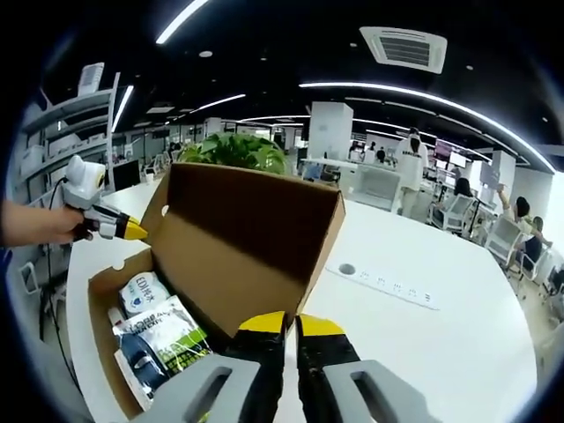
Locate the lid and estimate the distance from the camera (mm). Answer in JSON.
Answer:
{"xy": [251, 233], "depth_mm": 178}

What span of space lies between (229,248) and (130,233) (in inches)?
7.99

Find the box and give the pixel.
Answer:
(99,291)

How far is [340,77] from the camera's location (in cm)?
290.2

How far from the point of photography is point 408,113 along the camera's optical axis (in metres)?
3.924

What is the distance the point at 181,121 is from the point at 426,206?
7.403 m

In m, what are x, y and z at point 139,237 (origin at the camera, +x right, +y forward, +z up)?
(-0.259, 0.245, -0.020)

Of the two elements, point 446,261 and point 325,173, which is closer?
point 446,261

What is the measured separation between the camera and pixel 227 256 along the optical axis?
191 millimetres

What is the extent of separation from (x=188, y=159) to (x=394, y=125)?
21.603 ft

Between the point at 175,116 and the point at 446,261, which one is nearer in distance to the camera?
the point at 446,261

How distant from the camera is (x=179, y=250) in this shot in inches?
9.16

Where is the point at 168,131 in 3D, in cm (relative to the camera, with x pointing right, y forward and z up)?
(-421.6, 485.9, 328.5)

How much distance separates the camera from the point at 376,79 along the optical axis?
2.554 metres

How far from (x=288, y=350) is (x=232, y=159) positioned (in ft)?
1.695

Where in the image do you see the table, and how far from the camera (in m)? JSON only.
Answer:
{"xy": [423, 352], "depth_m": 0.196}

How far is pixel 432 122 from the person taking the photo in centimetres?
375.1

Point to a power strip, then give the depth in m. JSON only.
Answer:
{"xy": [381, 285], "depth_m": 0.367}

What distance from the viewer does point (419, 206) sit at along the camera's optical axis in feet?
7.557

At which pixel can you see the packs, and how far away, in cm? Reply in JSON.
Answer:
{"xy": [159, 330], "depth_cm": 15.7}

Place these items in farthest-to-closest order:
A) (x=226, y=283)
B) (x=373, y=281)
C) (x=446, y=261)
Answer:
1. (x=446, y=261)
2. (x=373, y=281)
3. (x=226, y=283)

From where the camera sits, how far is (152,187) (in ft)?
3.455
